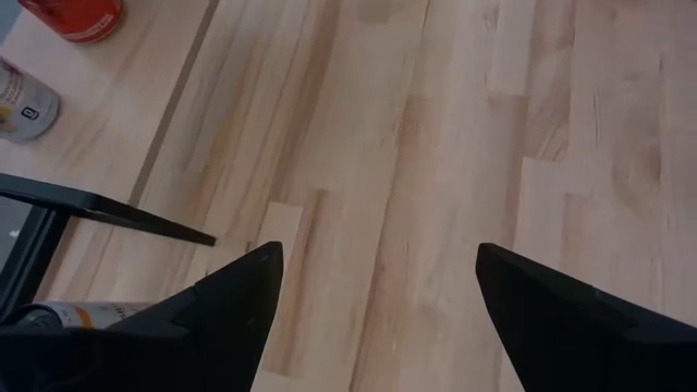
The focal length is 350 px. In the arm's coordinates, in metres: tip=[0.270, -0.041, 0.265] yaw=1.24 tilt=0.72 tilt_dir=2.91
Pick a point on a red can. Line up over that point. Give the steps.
Red can: at (83, 20)
Where the gripper would land: (386, 312)
Gap right in the image ≈ -0.247 m
Gap up in the image ≈ 0.228 m
Image right, in the arm's axes = (cos(yaw), sin(yaw)) = (cos(1.24), sin(1.24)) = (0.325, 0.946)
Image up, in the arm's axes = (-sin(yaw), cos(yaw)) = (-0.946, 0.325)
Move = gap right · image right + gap up · image up = -0.247 · (0.325, 0.946) + 0.228 · (-0.946, 0.325) = (-0.296, -0.160) m
New position = tip + move = (0.270, -0.041) + (-0.296, -0.160) = (-0.026, -0.201) m
Length of the move = √((-0.296)² + (-0.160)²) = 0.336 m
Lined up already (within 0.02 m)? 0.336 ≥ 0.02, so no
